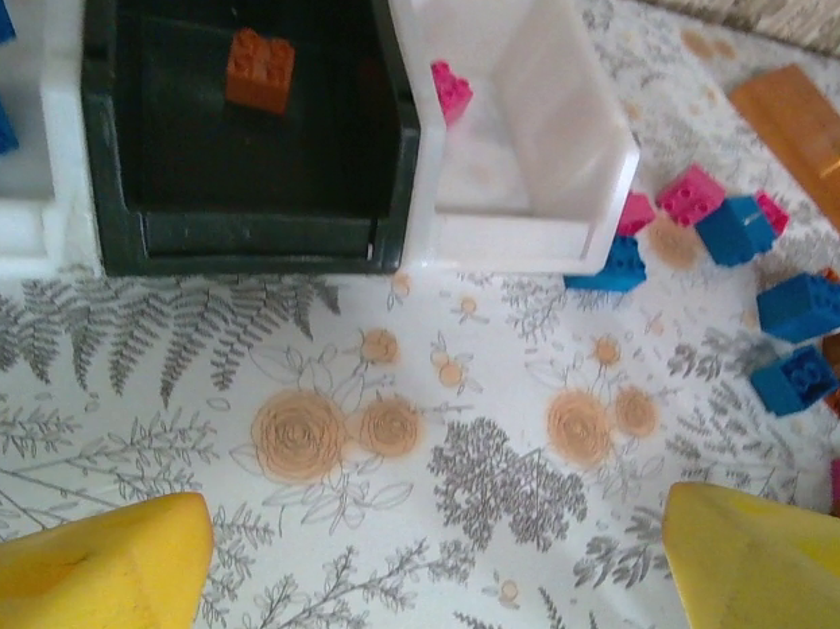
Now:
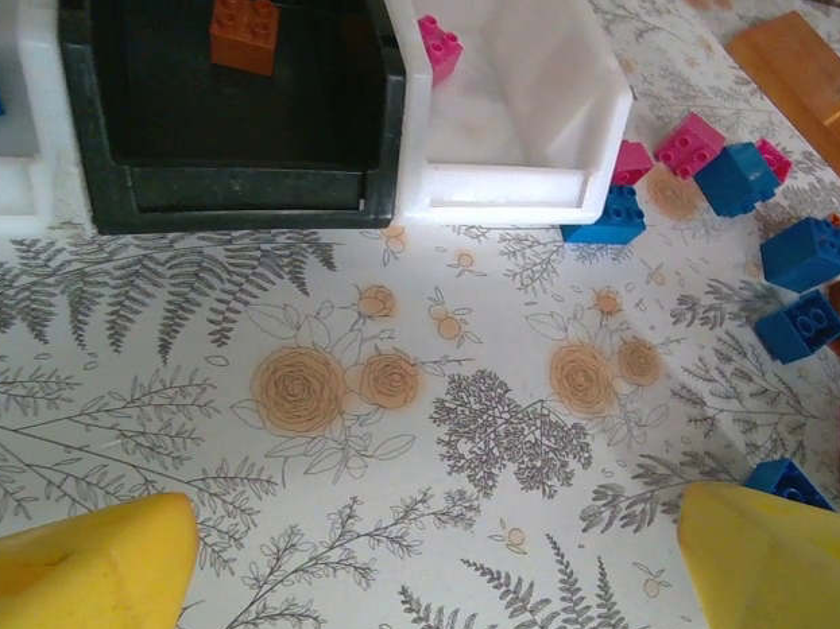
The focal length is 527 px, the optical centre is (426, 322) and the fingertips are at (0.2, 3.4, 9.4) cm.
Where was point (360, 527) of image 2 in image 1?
[355, 579]
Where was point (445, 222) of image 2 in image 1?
[450, 267]
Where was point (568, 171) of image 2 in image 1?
[573, 222]
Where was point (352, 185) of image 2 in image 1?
[361, 232]
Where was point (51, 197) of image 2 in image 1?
[63, 240]
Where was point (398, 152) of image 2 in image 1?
[408, 203]
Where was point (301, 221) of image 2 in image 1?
[308, 266]
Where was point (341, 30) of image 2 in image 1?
[356, 75]
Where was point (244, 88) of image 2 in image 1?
[257, 127]
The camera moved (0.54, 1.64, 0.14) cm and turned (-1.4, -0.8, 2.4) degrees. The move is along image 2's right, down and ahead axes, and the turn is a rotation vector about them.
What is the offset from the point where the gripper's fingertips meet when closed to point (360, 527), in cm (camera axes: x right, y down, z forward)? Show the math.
In image 1: (355, 579)
Lens distortion: small
With the camera's turn undone = (355, 579) rotated by (1.4, 0.8, -2.4) degrees = (374, 565)
Shift in y = 565 - 527 = 38 px
Pixels from centre = 565 - 322 = 243 px
Depth = (focal length * move down - pixels from centre * move ahead) / shift = (527 * 1.64 - 243 * 0.14) / 38 = (864.28 - 34.02) / 38 = 830.26 / 38 = 21.8 cm
Right of the camera = (x - centre x) * depth / focal length = (360 - 426) * 21.8 / 527 = -2.7 cm
Down from the camera = (y - centre y) * depth / focal length = (527 - 322) * 21.8 / 527 = 8.5 cm
From the fingertips = (right, down, depth) - fingertips = (-2.7, 8.5, 21.8) - (0.2, 3.4, 9.4) = (-2.9, 5.1, 12.4) cm
Is that point where the fingertips would close? no
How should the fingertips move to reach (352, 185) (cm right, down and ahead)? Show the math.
In image 1: (361, 232)
Lens distortion: small
With the camera's turn undone = (361, 232) rotated by (1.4, 0.8, -2.4) degrees = (364, 222)
Shift in y = 222 - 185 = 37 px
Pixels from centre = 222 - 322 = -100 px
Depth = (focal length * move down - pixels from centre * move ahead) / shift = (527 * 1.64 - (-100) * 0.14) / 37 = (864.28 - (-14)) / 37 = 878.28 / 37 = 23.7 cm
Right of the camera = (x - centre x) * depth / focal length = (352 - 426) * 23.7 / 527 = -3.3 cm
Down from the camera = (y - centre y) * depth / focal length = (185 - 322) * 23.7 / 527 = -6.2 cm
From the fingertips = (right, down, depth) - fingertips = (-3.3, -6.2, 23.7) - (0.2, 3.4, 9.4) = (-3.5, -9.6, 14.3) cm
Is that point where the fingertips would close? no
